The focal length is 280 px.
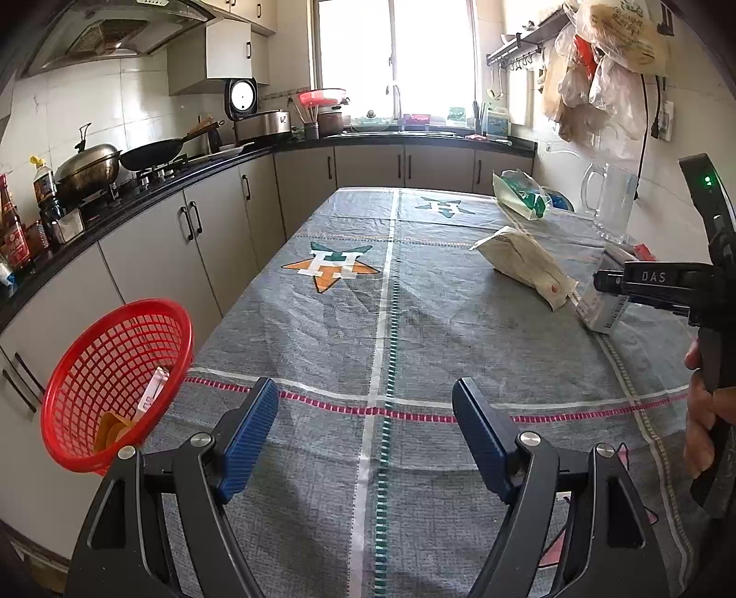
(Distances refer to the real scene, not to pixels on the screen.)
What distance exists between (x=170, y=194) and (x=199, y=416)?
2.944 feet

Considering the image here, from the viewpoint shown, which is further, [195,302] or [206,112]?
[206,112]

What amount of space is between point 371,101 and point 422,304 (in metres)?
1.960

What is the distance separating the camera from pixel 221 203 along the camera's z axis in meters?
1.005

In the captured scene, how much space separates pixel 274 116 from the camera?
1239mm

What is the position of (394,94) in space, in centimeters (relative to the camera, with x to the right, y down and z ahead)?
(19.7, -145.2, 152.5)

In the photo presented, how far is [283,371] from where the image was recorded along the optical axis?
17.9 cm

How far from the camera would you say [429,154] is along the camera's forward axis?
1273mm

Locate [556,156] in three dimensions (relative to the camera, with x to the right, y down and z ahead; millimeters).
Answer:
(858, -676, 926)

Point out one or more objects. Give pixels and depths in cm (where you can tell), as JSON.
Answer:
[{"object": "red basket", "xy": [115, 382]}, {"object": "kitchen counter", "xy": [138, 193], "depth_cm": 65.2}]

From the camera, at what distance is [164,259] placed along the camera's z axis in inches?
29.12

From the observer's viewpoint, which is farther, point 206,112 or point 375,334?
point 206,112

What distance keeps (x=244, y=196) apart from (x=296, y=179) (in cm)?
38.7

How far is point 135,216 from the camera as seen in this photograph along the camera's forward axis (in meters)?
0.582

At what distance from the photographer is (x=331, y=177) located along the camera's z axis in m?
1.417

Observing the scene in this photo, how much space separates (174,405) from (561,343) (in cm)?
30.3

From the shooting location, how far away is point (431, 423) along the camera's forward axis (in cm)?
15.1

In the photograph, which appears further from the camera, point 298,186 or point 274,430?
point 298,186
